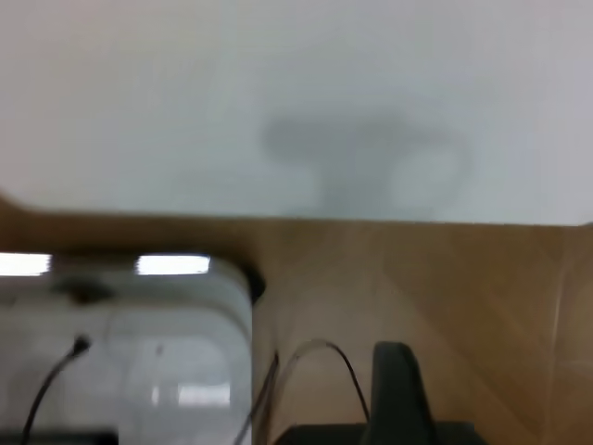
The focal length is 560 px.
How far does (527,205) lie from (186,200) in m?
0.228

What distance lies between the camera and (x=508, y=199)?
0.382 metres

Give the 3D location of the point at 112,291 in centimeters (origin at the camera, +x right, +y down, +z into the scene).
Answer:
(-12.2, 4.4, 38.6)

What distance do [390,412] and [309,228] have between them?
11.90 inches

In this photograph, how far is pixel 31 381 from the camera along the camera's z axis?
1.274 feet

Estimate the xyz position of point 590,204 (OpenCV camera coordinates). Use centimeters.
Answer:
(20.3, -1.6, 38.6)

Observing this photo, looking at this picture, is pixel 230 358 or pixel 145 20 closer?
pixel 145 20

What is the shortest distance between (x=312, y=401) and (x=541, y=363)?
175mm

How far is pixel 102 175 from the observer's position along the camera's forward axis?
1.197 feet

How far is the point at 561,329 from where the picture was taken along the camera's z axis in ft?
1.399

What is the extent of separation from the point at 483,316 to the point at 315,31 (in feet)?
0.779

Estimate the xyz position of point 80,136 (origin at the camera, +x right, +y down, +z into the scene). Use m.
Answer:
(-0.134, -0.057, 0.360)

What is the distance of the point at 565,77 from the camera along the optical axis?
372mm

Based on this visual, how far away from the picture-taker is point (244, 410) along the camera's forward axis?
1.332 ft

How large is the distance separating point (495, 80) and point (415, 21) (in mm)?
65

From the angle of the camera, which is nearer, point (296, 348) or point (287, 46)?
point (287, 46)

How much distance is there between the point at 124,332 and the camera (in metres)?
0.390

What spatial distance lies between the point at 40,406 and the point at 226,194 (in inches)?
7.69

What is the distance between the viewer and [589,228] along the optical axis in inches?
16.31

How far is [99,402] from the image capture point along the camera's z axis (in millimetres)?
394
